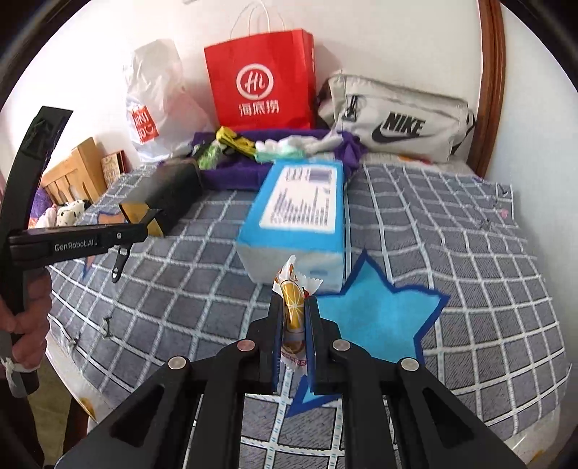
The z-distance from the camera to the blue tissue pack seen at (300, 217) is 0.191 m.
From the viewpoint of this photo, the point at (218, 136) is 0.366 m away.
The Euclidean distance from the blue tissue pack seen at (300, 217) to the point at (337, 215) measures 0.033 m.
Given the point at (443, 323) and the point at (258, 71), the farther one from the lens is the point at (258, 71).
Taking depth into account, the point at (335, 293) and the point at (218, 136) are 0.350 m apart.
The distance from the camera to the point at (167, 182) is 0.266 m.
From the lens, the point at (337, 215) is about 0.192 m away.
